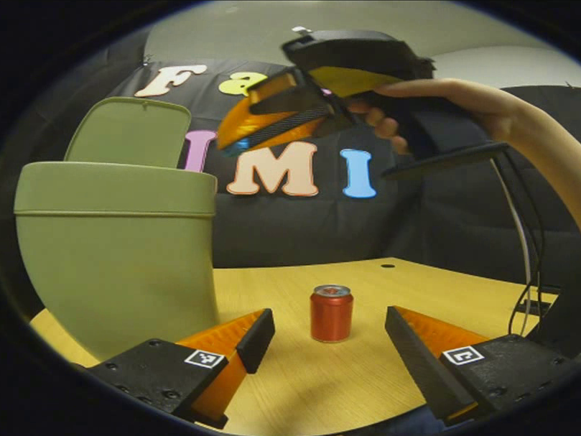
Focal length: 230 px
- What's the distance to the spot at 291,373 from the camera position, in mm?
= 211
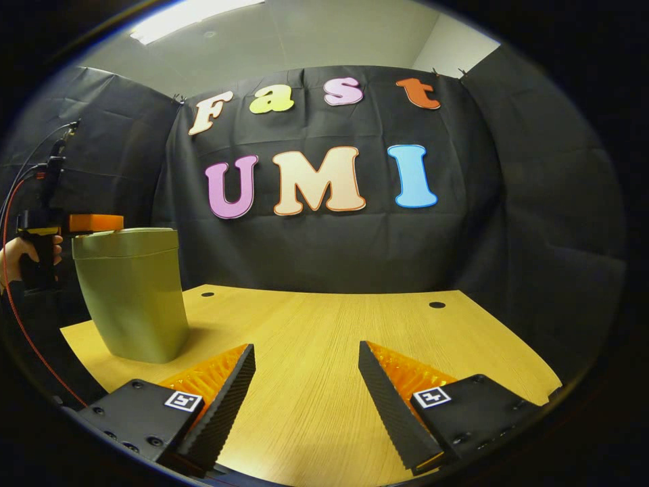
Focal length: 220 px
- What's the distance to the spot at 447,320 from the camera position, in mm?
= 510
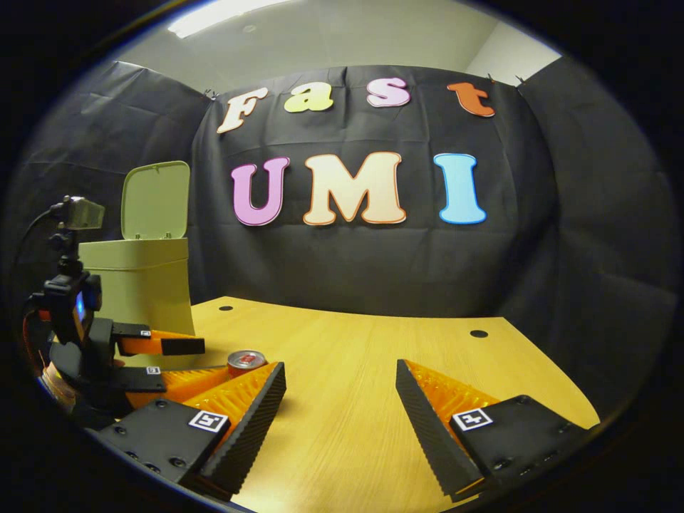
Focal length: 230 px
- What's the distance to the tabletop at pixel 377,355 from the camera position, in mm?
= 475
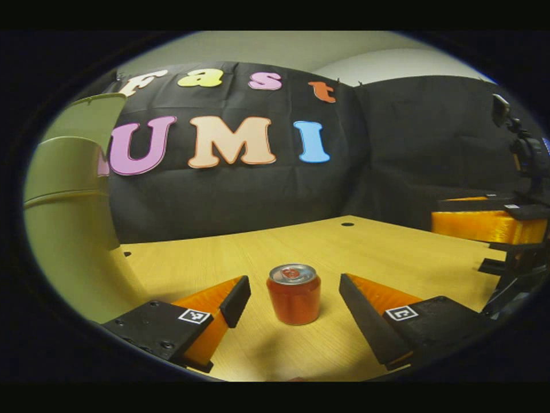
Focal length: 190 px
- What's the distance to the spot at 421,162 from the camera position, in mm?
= 601
